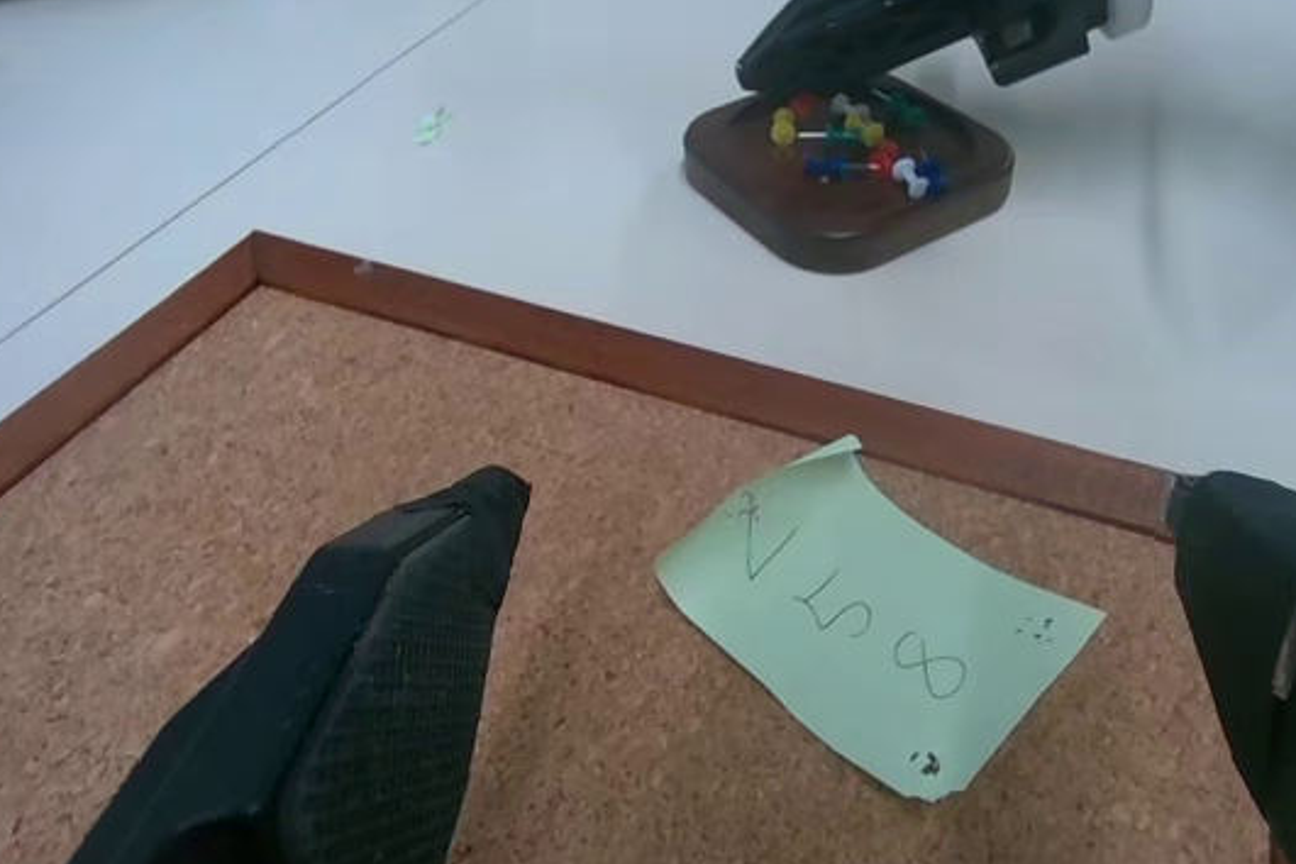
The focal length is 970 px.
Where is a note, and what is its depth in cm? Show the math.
Location: (896, 645)
Edges: (735, 496), (1017, 722)
Size in the image = sqrt((1017 - 735)^2 + (722 - 496)^2) = 361 px
Physical size: about 7.0 cm
Depth = focal length * physical size / size in the image = 970 * 7.0 / 361 = 18.8 cm
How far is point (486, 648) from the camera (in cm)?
9.2
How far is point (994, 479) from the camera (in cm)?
20.5
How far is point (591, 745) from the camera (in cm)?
16.5
